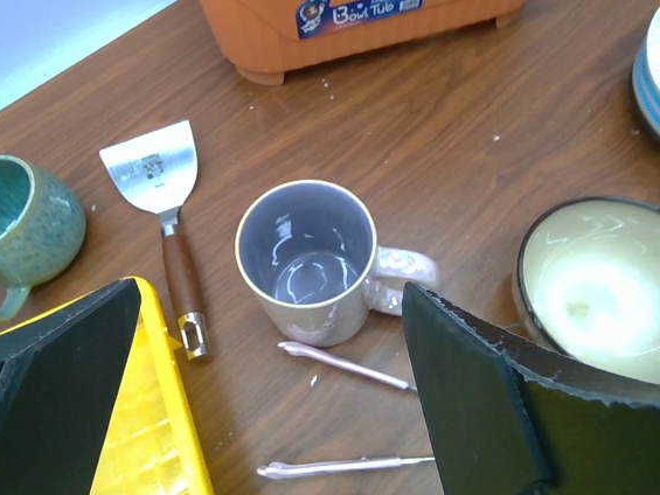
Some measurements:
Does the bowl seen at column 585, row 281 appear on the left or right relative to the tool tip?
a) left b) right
b)
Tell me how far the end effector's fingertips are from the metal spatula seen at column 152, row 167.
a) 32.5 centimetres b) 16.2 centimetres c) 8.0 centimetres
a)
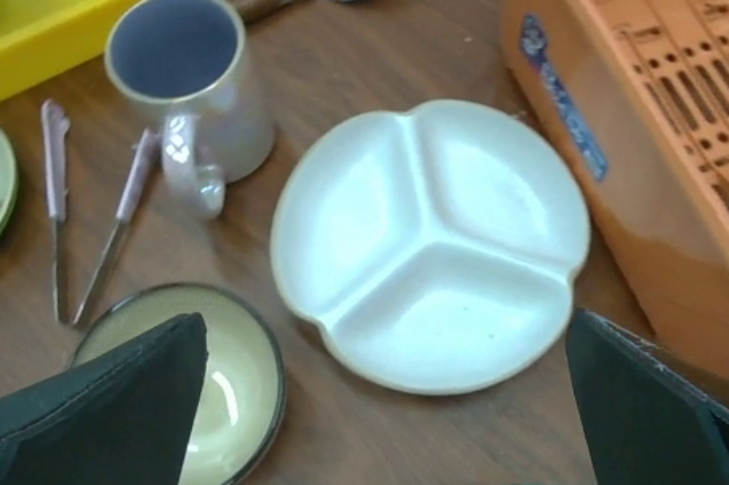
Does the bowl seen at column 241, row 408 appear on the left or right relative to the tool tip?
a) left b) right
a)
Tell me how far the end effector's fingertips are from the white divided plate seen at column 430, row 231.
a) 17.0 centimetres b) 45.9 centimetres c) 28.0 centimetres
c)
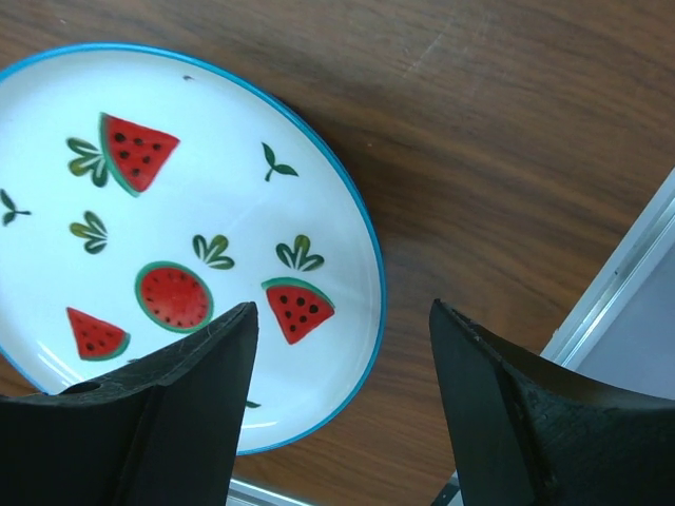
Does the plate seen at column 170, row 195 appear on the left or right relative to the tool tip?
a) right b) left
b)
